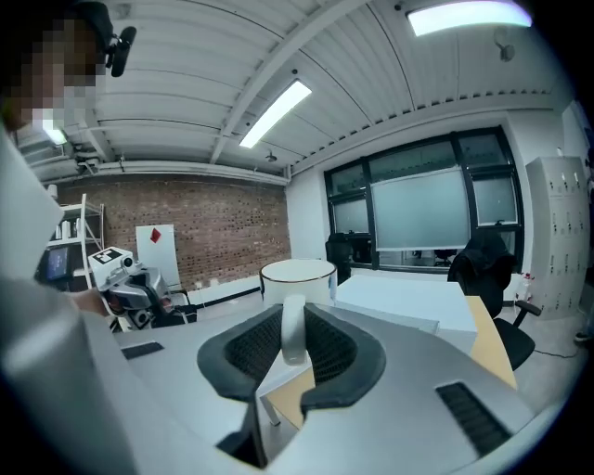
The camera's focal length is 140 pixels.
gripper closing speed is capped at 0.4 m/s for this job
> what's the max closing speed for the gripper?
the gripper's closing speed is capped at 0.4 m/s.
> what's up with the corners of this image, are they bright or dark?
dark, from the fisheye lens
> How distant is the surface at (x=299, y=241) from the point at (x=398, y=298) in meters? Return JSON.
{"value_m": 3.28}
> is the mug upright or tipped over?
upright
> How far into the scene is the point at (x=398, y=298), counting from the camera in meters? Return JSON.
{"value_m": 0.37}
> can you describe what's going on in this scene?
a gripper with black, ridged fingers is at a white mug in an office or workshop room. behind it there's a table, some black chairs, a brick wall and a big dark-framed window. someone with a blurred face is at the left edge, near another device.
